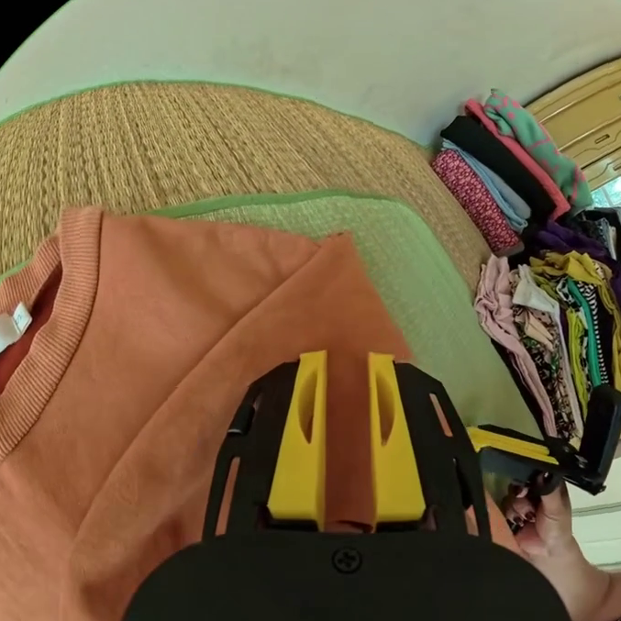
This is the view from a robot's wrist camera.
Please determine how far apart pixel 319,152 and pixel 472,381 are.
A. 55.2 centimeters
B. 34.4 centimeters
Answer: A.
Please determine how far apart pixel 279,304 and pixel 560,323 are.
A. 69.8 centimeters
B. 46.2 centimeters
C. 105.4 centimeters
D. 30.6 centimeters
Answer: A.
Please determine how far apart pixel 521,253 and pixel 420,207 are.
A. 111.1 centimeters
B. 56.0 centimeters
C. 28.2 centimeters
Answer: B.
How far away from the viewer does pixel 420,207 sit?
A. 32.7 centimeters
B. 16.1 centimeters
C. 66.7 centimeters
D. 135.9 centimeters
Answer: C.
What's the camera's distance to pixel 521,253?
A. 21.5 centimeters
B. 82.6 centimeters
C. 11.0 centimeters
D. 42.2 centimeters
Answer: B.
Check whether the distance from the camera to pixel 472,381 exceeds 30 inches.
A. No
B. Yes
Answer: A.
